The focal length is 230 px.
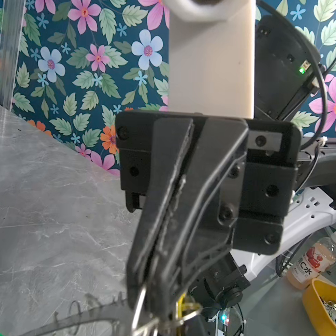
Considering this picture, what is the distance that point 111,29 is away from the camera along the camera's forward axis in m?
0.634

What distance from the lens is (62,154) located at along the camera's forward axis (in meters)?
0.680

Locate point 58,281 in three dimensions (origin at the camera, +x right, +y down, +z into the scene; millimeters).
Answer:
(-190, 185, 400)

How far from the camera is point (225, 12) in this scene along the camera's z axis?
9.5cm

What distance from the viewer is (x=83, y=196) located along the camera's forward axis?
23.09 inches

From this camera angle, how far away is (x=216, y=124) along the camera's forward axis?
0.355 feet

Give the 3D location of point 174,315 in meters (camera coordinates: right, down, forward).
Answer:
(0.002, 0.040, 0.065)

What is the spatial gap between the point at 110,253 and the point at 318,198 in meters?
0.415

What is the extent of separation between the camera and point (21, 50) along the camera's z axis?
2.345ft

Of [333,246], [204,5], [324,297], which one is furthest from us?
[324,297]

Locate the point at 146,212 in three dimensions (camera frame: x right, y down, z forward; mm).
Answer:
(-7, 13, 71)

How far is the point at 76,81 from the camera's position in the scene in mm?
709

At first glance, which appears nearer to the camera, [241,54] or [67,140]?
[241,54]

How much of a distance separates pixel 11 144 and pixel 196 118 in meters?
0.652

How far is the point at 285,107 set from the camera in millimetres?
189

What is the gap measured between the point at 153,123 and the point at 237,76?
0.050 meters

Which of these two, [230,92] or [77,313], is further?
[77,313]

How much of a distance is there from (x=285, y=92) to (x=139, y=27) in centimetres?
54.5

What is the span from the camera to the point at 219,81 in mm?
125

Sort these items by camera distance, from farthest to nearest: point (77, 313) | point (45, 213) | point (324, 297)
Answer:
point (324, 297)
point (45, 213)
point (77, 313)

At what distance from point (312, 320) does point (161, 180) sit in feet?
2.372

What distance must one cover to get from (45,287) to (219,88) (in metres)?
0.414

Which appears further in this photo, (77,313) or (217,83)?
(77,313)
